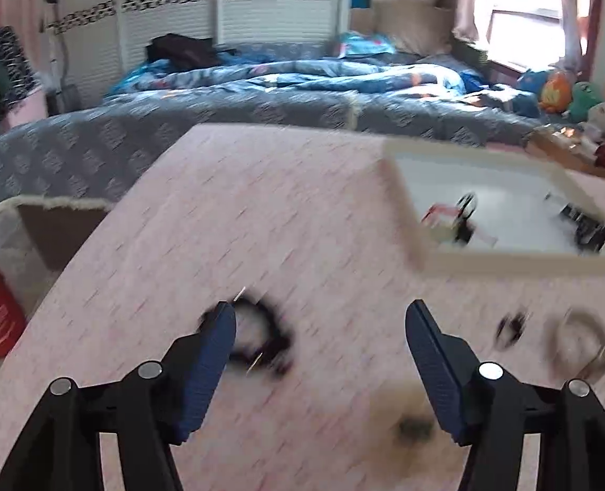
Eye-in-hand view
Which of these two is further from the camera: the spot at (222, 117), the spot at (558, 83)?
The spot at (558, 83).

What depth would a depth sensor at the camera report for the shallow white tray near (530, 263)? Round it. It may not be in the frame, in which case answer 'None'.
10 inches.

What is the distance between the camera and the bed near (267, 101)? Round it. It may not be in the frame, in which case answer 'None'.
31 inches.

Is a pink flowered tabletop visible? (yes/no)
Yes.

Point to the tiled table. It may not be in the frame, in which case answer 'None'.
None

